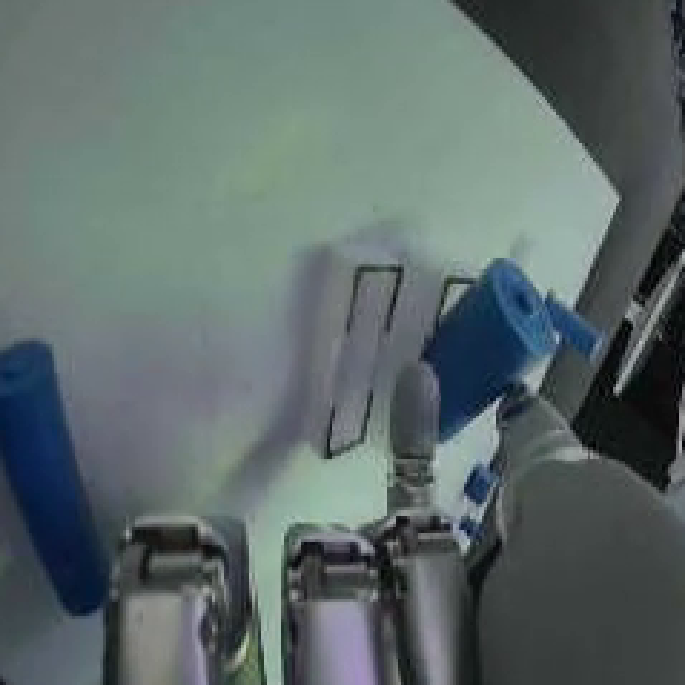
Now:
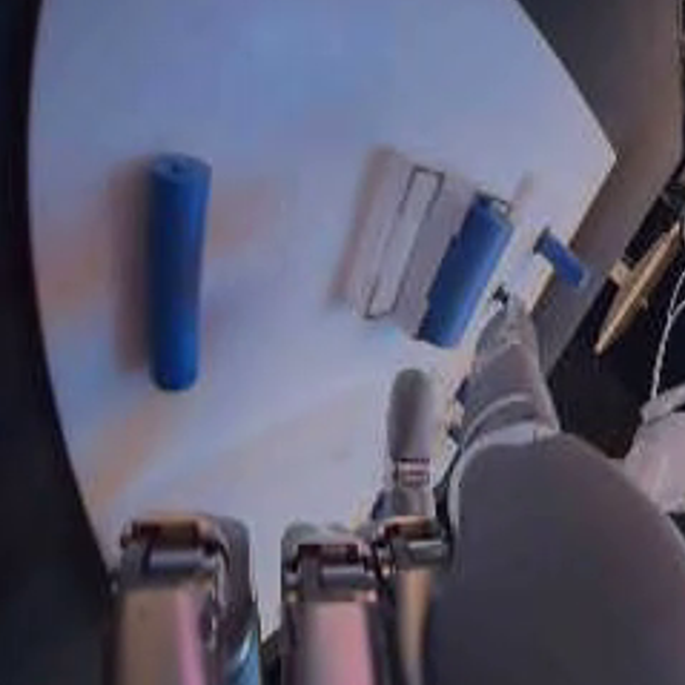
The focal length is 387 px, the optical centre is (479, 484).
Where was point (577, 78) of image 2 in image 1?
[565, 116]
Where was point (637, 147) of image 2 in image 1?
[638, 184]
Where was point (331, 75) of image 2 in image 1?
[219, 176]
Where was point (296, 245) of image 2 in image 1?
[221, 394]
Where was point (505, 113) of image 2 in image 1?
[481, 171]
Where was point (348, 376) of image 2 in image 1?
[325, 510]
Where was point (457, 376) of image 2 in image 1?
[459, 478]
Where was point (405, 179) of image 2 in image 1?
[350, 285]
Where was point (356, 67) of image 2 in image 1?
[255, 155]
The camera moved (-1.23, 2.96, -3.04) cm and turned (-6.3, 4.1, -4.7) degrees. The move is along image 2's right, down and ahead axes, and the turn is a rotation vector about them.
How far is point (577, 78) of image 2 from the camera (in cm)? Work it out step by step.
Match in image 1: (565, 116)
Lens distortion: too large to triangulate
Depth ≈ 17.2 cm
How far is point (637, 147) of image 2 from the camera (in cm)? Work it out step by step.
Match in image 1: (638, 184)
Lens distortion: too large to triangulate
Depth ≈ 33.3 cm
